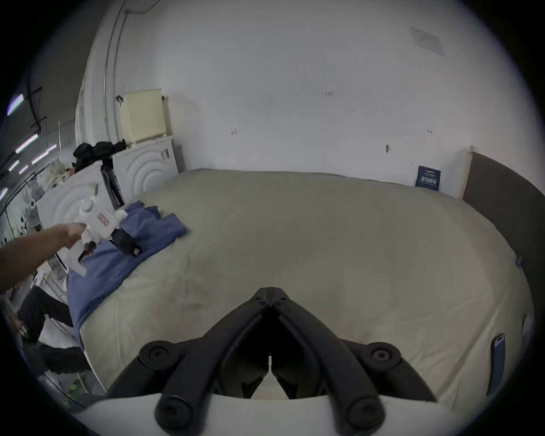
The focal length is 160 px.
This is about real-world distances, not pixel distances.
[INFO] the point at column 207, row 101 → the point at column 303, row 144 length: 803 mm
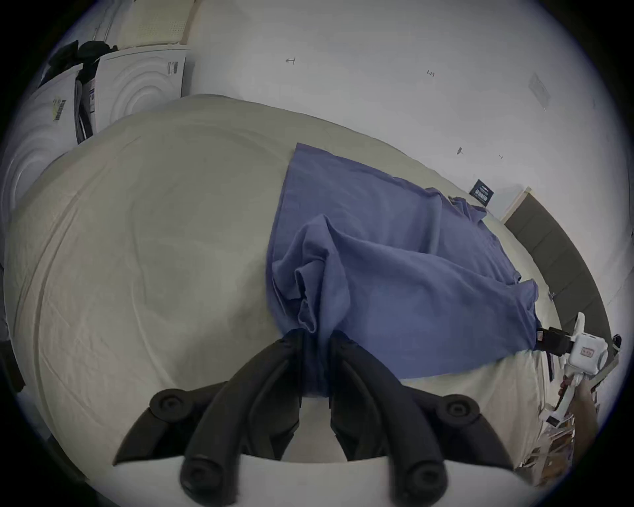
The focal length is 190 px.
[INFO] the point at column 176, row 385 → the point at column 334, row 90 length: 1059 mm
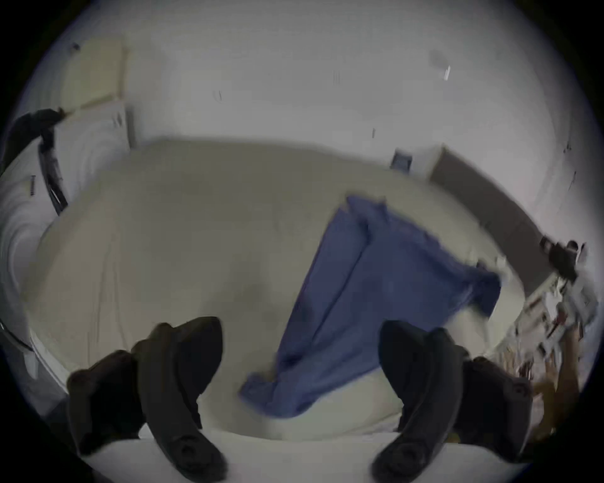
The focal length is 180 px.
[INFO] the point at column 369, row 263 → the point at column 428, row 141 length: 1307 mm
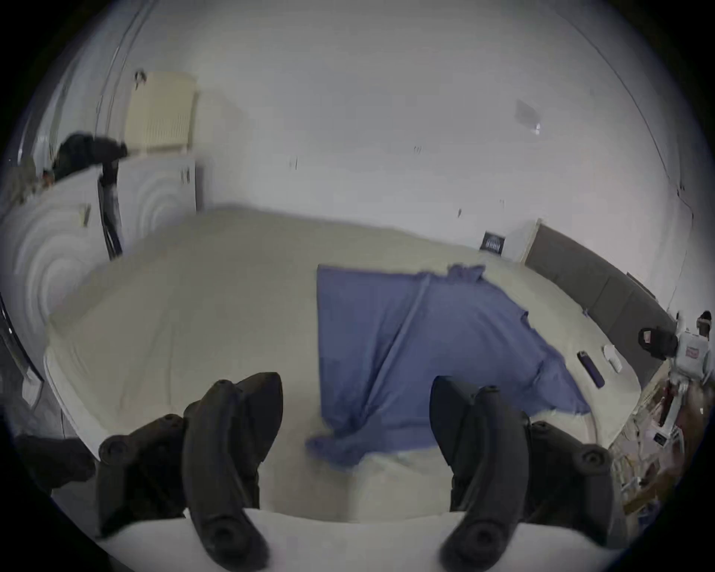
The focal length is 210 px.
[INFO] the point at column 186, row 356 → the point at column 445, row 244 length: 1194 mm
